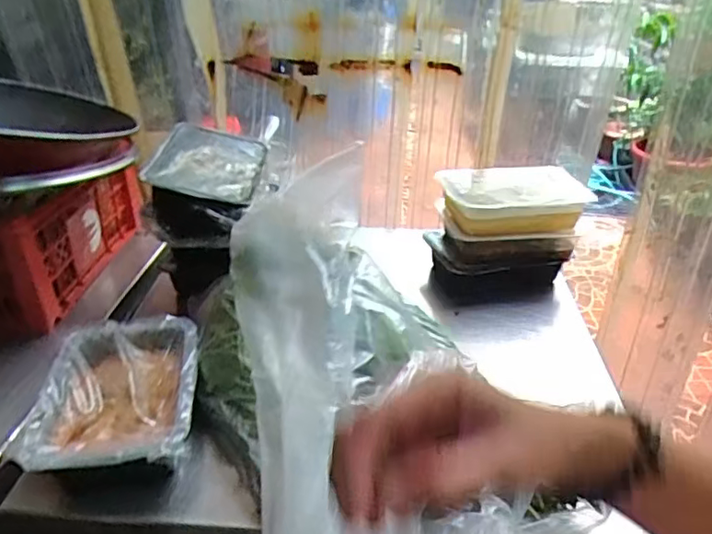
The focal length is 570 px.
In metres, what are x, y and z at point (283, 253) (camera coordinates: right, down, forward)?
(-0.072, -0.013, 0.568)

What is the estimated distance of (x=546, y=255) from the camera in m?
0.796

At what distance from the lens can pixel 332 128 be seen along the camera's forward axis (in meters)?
0.847

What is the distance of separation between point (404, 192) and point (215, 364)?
493 millimetres

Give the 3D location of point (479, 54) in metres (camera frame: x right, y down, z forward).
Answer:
(0.184, -0.315, 0.849)

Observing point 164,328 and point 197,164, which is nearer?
point 164,328

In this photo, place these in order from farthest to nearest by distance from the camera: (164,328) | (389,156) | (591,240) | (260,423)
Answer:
1. (591,240)
2. (389,156)
3. (164,328)
4. (260,423)

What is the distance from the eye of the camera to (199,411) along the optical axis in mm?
567

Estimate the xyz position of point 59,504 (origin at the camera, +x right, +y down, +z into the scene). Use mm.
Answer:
(-260, 208, 500)

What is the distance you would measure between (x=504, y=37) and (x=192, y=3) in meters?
0.420

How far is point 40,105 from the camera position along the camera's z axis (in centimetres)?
79.3

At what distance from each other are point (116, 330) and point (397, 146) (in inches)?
19.59

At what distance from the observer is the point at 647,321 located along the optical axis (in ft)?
2.813

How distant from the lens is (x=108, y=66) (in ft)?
2.670

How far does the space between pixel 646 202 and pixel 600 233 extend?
2.022m

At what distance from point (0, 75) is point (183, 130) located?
0.969 feet

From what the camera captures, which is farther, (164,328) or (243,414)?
(164,328)

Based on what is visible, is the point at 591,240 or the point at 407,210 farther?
the point at 591,240

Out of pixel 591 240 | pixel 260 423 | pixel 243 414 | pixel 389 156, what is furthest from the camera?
pixel 591 240

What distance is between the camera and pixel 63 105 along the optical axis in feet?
2.635

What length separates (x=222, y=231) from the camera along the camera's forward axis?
688 mm

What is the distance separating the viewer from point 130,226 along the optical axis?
2.903 ft

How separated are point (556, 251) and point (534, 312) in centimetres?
9.3
